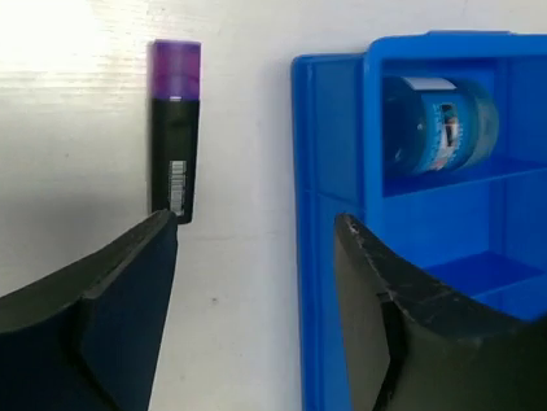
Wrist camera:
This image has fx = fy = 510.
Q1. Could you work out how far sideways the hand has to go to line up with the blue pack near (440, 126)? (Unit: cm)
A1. right 10.4cm

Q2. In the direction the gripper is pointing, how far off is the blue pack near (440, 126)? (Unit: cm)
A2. 12.8cm

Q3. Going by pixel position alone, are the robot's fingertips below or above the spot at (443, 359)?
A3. above

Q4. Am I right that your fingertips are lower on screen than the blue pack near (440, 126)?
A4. yes

